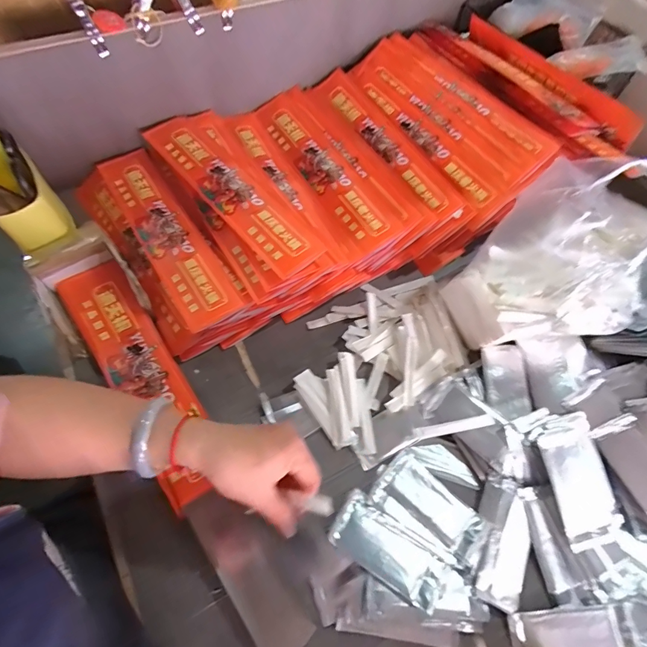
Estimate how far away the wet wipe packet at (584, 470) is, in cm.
44.0
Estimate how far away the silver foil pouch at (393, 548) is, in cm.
41.4
